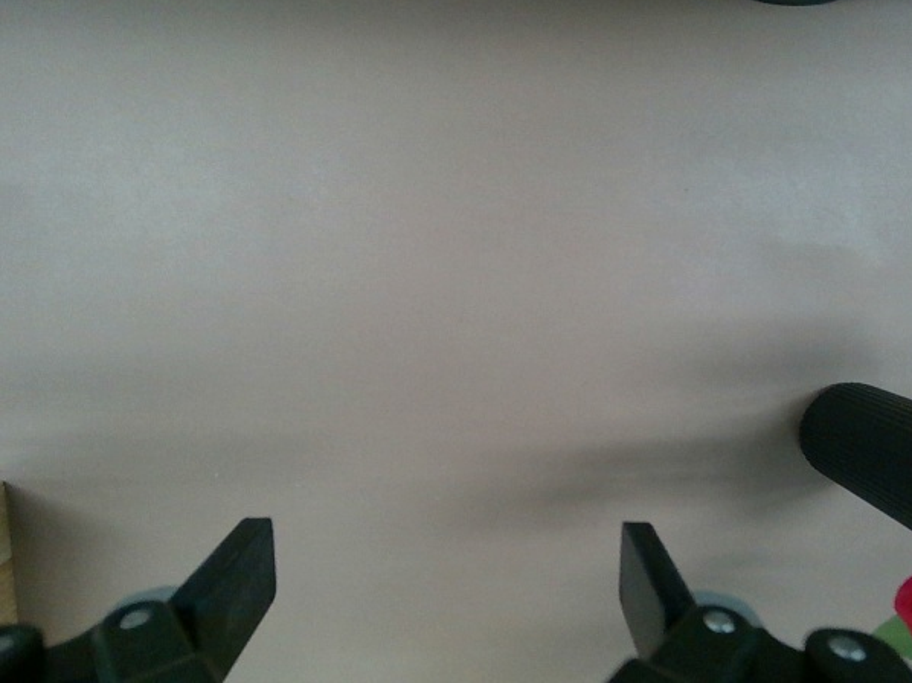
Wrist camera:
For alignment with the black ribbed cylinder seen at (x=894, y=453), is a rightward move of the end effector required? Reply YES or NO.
YES.

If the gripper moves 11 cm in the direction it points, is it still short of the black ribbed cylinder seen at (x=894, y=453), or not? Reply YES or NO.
YES.

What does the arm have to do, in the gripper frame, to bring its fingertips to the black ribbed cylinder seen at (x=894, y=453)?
Right by 31.0 cm, down by 7.0 cm and forward by 25.8 cm.

